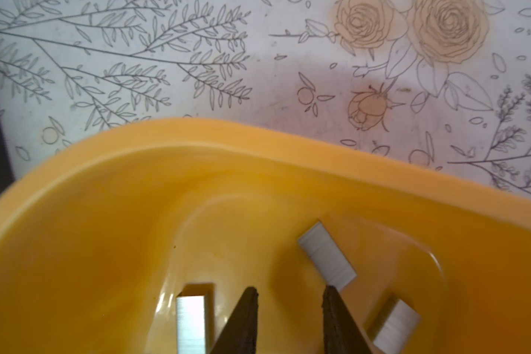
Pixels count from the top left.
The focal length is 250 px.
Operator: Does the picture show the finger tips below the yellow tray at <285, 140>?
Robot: yes
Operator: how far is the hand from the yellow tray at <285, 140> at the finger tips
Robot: roughly 70 mm
